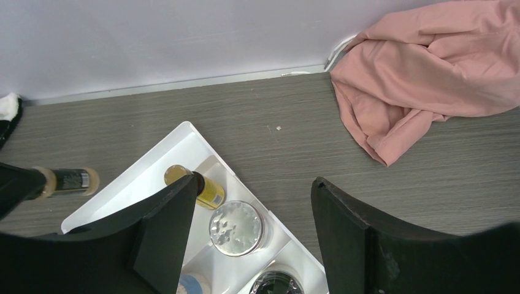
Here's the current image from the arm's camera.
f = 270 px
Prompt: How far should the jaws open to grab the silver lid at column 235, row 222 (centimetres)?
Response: 5.7cm

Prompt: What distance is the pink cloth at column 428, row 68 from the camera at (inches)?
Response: 13.8in

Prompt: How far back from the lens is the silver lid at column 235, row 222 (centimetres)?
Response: 27.9cm

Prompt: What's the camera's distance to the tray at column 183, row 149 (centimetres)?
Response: 48.0cm

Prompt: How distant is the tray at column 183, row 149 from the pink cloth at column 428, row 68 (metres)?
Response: 0.400m

